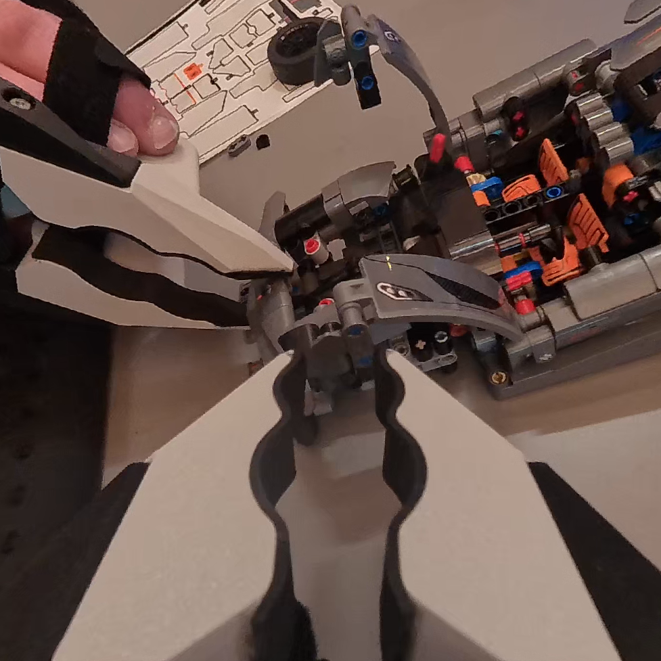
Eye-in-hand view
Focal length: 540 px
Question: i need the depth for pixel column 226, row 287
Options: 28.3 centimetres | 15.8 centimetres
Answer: 28.3 centimetres

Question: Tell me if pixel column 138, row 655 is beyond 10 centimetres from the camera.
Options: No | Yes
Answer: No

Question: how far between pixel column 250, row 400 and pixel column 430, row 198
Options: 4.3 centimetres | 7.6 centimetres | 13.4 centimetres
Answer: 13.4 centimetres

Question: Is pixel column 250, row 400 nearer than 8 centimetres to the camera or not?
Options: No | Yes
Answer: No

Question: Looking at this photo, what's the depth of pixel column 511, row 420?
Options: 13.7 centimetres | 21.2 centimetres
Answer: 21.2 centimetres

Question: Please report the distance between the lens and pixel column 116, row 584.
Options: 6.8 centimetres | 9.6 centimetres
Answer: 6.8 centimetres

